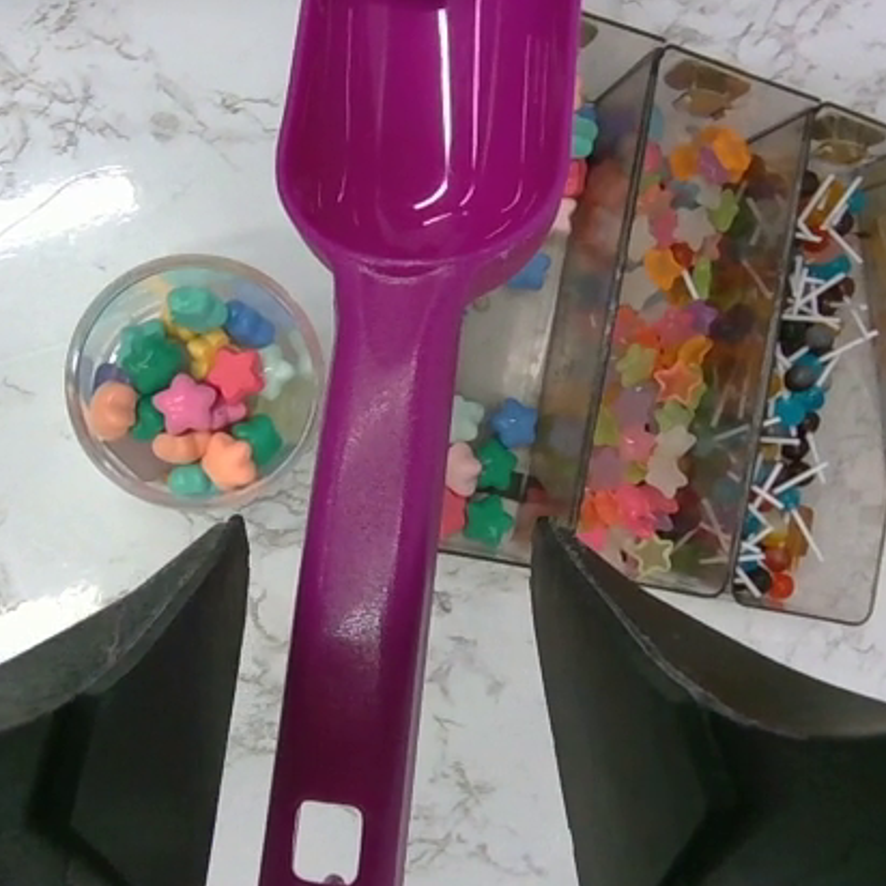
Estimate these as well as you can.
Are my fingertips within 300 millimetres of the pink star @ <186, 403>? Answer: yep
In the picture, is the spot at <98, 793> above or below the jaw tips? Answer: below
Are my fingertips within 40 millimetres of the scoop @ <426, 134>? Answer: nope
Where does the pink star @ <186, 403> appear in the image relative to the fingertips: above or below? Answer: above
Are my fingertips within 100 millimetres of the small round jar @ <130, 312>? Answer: nope
